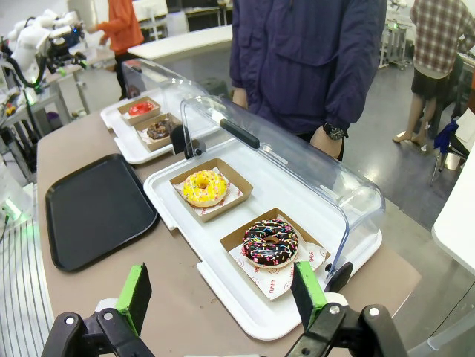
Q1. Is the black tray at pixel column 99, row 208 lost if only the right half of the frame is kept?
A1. yes

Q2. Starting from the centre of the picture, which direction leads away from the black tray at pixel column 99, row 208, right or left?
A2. right

